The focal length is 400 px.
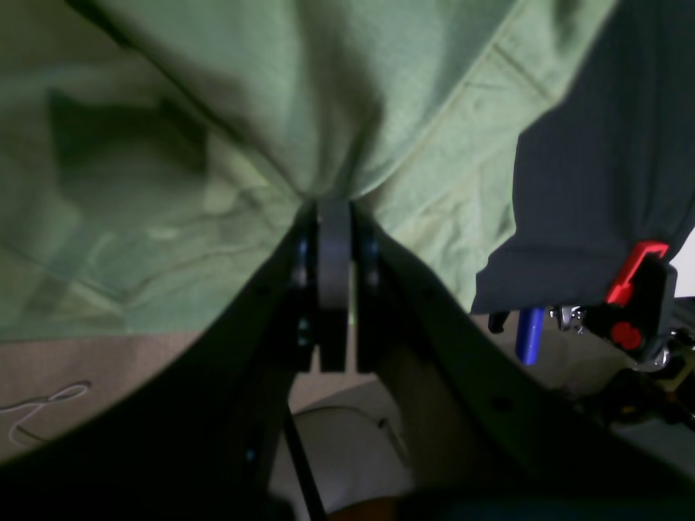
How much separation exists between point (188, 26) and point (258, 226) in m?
0.075

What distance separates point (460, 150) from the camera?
183 mm

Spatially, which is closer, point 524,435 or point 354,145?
point 524,435

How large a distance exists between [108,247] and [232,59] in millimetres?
83

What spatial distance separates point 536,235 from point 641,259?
0.119 meters

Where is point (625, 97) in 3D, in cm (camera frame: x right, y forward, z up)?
(15.3, 21.8, 9.0)

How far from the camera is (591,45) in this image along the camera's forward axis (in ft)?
0.627

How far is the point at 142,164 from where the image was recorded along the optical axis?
14.0 cm

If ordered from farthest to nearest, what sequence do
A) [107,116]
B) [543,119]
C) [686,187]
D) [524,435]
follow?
[686,187] > [543,119] > [107,116] > [524,435]

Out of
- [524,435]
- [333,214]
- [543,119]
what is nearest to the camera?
[524,435]

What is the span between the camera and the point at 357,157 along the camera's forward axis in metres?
0.133

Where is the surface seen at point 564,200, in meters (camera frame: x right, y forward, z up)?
(0.130, 0.240, 0.036)

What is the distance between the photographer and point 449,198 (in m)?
0.197

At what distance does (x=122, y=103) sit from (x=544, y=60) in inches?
6.96

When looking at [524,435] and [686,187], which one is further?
[686,187]

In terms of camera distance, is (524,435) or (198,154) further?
(198,154)

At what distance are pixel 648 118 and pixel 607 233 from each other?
0.077 m

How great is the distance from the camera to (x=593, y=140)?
22.4 centimetres

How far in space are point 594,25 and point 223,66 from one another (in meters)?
0.172

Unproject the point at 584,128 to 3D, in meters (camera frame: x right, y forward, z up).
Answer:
(0.129, 0.218, 0.072)

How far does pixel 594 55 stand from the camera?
0.195m

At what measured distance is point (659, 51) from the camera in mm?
211

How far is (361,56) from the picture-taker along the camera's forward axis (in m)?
0.127
